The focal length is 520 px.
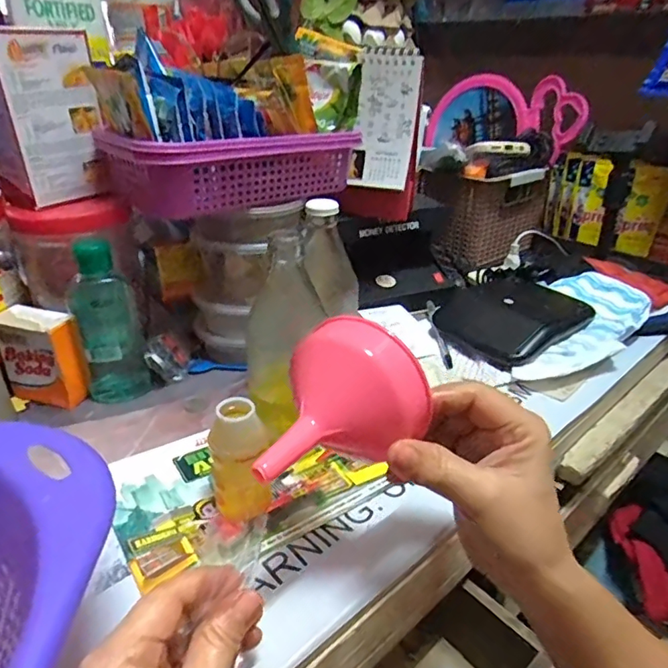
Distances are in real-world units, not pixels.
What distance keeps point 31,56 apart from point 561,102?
68.5 cm

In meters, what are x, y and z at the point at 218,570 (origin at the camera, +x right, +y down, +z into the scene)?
(-0.057, 0.118, 0.253)

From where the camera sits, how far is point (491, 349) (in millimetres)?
528

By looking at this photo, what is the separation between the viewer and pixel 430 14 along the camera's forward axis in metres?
0.900

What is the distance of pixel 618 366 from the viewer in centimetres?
53.4

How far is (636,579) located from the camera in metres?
0.583

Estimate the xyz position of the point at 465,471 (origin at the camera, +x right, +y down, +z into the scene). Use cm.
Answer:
(6.7, 7.1, 26.4)

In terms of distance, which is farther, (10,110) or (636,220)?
(636,220)

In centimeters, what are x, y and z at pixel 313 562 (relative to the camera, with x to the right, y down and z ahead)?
(-1.3, 14.8, 33.0)

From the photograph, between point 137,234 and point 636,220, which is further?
point 636,220

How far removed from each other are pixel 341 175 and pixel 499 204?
305 mm

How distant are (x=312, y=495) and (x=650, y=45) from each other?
675 millimetres

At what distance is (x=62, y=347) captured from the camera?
0.441m

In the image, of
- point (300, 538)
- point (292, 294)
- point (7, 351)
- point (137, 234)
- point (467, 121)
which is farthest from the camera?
point (467, 121)

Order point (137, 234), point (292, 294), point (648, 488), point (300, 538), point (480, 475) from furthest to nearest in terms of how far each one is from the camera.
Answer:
point (648, 488) > point (137, 234) > point (292, 294) > point (300, 538) > point (480, 475)

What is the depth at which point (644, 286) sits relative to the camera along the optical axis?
631mm

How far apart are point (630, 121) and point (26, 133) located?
771mm

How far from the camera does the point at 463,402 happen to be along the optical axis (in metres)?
0.274

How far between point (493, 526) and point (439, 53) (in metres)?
0.884

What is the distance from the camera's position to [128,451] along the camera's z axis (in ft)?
1.371

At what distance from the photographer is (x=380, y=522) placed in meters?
0.359

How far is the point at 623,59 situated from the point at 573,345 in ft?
1.339

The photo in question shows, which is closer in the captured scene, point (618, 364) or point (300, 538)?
point (300, 538)
